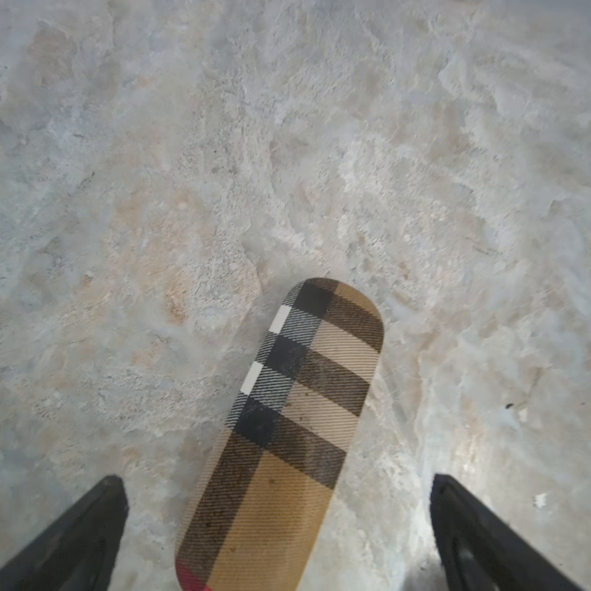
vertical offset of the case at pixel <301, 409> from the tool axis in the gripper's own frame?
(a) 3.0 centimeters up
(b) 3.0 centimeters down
b
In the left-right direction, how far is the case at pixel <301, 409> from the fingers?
1.0 centimeters to the right
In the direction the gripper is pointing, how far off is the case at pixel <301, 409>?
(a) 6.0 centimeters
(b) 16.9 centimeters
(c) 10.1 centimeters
a
